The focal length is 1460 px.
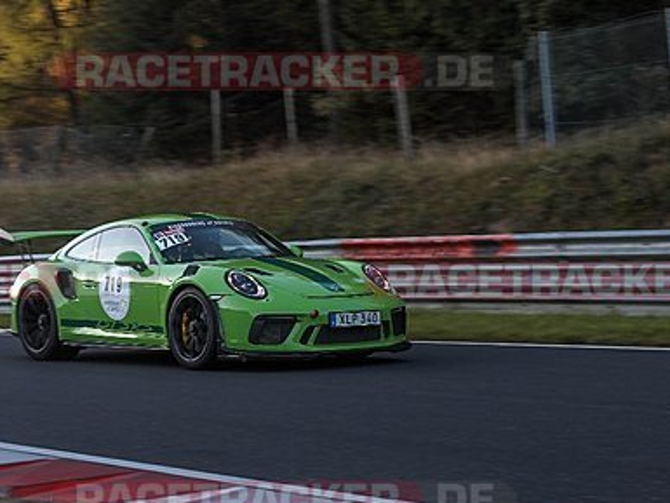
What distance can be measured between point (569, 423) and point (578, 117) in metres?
12.7

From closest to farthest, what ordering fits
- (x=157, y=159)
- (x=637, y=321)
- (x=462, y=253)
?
(x=637, y=321), (x=462, y=253), (x=157, y=159)

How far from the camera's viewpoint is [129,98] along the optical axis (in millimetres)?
32871

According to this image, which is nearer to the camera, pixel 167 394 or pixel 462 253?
pixel 167 394

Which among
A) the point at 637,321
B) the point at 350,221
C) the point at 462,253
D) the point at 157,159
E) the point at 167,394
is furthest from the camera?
the point at 157,159

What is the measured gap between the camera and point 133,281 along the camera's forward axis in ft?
39.1

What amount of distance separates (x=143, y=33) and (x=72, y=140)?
383 centimetres

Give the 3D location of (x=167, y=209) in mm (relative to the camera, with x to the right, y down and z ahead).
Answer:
(-3035, -758, 26519)

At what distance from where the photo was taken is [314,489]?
6472 millimetres

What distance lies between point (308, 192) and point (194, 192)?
143 inches

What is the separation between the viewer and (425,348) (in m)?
12.9

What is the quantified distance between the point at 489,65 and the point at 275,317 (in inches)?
674

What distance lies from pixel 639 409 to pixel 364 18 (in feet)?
73.4

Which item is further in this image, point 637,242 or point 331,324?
point 637,242

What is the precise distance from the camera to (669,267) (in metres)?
14.8

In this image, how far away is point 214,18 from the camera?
3401 cm

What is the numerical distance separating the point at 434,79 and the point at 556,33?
24.6ft

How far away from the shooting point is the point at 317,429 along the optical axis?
8158 millimetres

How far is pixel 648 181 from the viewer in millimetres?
18472

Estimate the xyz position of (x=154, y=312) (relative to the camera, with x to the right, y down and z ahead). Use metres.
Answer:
(-1.46, 0.49, 11.78)

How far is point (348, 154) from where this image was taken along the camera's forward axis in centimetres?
2464

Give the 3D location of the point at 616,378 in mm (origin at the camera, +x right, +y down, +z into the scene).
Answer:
(1896, 857, 9889)
